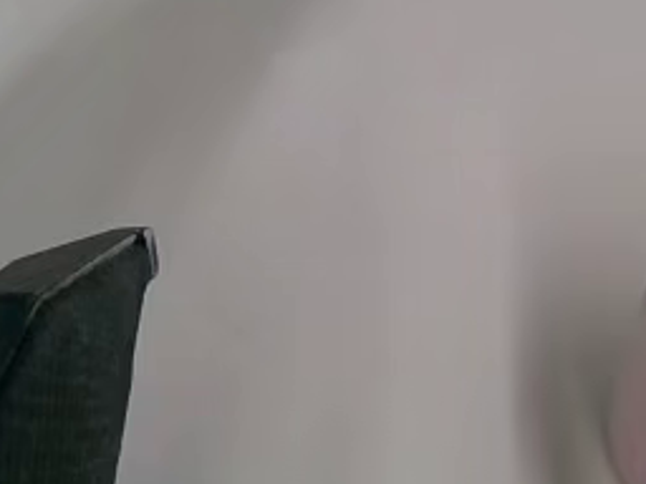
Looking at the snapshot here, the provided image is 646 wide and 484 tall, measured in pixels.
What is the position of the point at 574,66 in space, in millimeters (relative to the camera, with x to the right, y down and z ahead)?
(104, -73, 404)

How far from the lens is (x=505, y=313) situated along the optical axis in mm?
325

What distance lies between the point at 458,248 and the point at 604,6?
157 millimetres

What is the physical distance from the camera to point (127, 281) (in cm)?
9.7

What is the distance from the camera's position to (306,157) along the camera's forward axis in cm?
37.7

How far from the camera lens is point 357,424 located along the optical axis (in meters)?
0.305

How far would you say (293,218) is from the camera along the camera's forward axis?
0.358 m

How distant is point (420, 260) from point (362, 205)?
33 millimetres

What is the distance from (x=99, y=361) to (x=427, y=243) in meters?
0.264

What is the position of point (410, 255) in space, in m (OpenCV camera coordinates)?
(0.030, 0.004, 0.343)

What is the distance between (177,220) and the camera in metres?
0.361

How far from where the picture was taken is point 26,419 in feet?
0.235

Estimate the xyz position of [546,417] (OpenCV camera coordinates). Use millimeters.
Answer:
(68, 53, 301)

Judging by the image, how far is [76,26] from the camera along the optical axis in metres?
0.436

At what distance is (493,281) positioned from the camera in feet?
1.096

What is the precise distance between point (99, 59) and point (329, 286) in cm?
15.7
